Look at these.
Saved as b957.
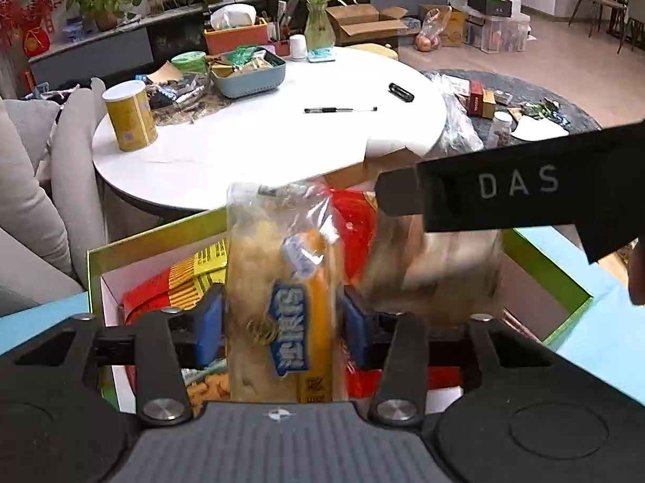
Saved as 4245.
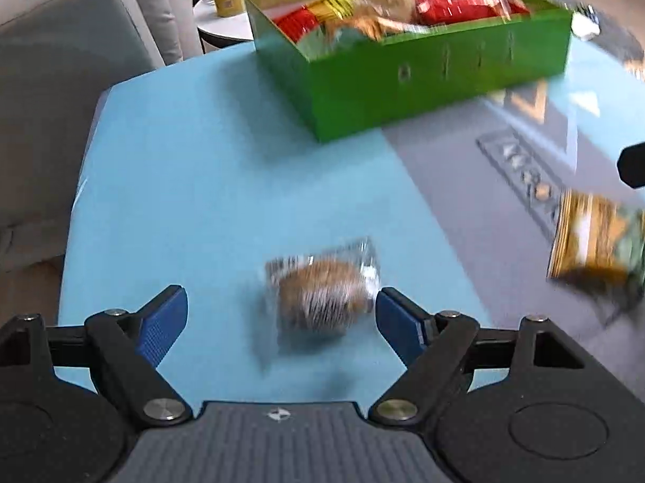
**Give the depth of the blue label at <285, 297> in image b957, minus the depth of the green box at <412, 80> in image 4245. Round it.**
-0.14 metres

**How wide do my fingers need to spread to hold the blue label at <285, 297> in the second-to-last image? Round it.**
0.01 metres

